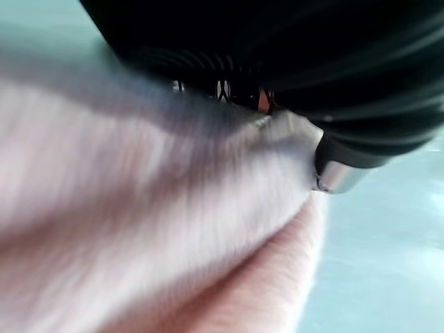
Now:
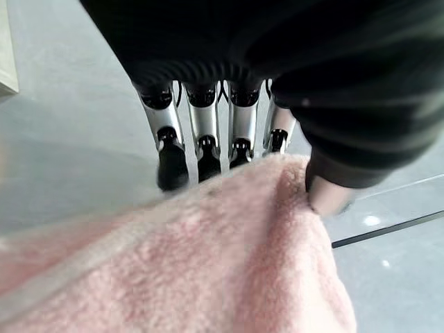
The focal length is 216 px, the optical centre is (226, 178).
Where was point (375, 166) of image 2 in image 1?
on the gripper
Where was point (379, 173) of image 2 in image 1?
on the gripper
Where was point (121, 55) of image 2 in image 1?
on the gripper
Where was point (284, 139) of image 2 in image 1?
moved
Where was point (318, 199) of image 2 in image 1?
moved
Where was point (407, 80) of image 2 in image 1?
on the gripper
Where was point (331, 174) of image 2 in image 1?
on the gripper
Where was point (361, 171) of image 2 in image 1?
on the gripper
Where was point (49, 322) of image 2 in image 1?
out of view
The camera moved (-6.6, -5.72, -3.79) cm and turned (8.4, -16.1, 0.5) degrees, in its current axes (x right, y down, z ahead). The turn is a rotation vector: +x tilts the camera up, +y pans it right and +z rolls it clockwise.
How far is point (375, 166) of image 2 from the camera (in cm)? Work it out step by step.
In image 1: it moves with the camera, so can't triangulate
Estimated depth ≈ 6.7 cm
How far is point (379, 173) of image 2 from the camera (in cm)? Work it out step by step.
In image 1: it moves with the camera, so can't triangulate
Estimated depth ≈ 7.1 cm
